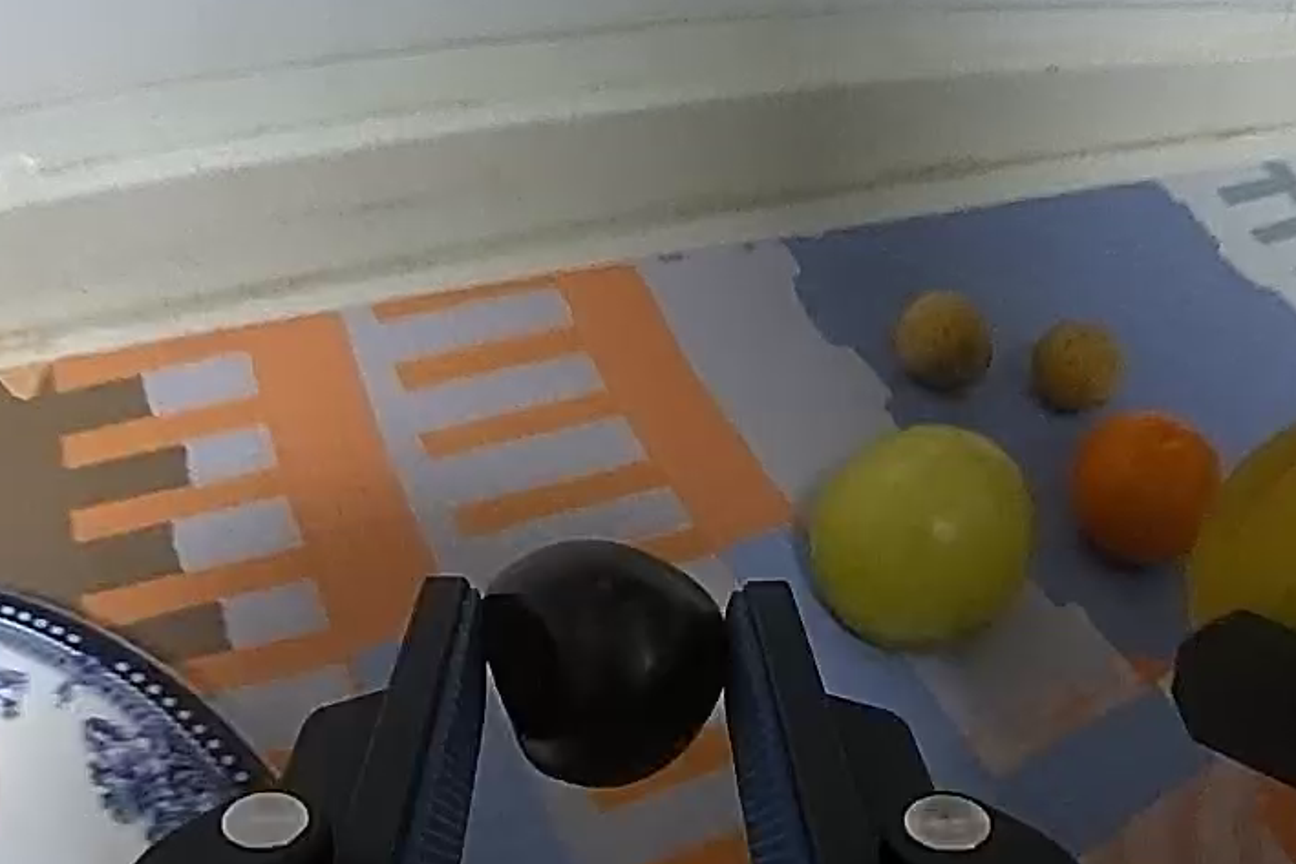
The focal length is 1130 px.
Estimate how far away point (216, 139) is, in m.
0.29
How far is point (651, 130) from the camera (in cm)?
33.8
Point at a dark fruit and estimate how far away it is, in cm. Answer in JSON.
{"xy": [600, 640], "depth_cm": 10.9}
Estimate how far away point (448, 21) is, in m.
0.30
